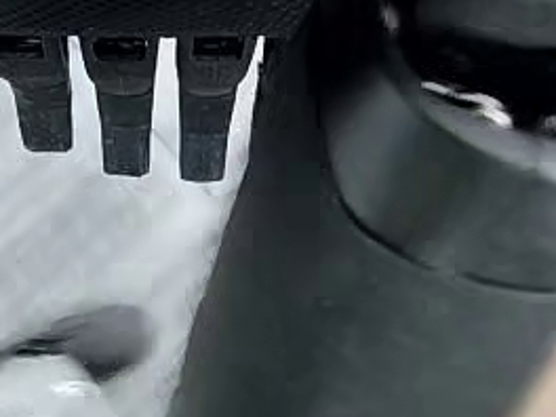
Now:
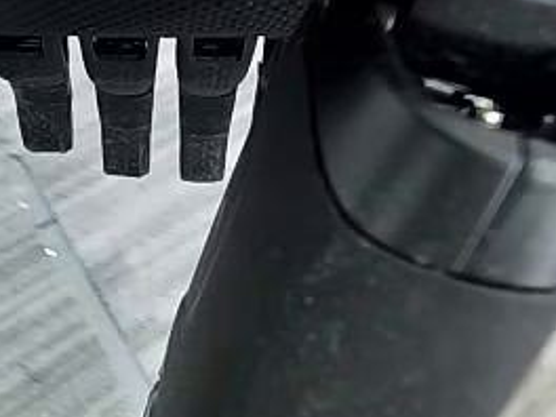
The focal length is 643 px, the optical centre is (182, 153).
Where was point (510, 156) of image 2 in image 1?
on the gripper
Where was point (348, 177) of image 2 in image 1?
on the gripper
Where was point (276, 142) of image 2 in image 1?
on the gripper
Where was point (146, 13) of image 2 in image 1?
on the gripper
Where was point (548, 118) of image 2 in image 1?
on the gripper
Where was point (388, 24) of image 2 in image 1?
on the gripper
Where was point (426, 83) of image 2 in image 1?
on the gripper
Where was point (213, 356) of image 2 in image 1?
on the gripper
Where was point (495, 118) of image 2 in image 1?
on the gripper
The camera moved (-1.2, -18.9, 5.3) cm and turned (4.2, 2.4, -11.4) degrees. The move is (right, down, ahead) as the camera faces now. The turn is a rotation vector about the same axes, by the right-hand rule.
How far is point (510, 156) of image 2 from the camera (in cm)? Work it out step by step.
In image 1: it moves with the camera, so can't triangulate
Estimated depth: about 5.5 cm
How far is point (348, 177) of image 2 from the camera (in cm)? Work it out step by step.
In image 1: it moves with the camera, so can't triangulate
Estimated depth: about 6.1 cm
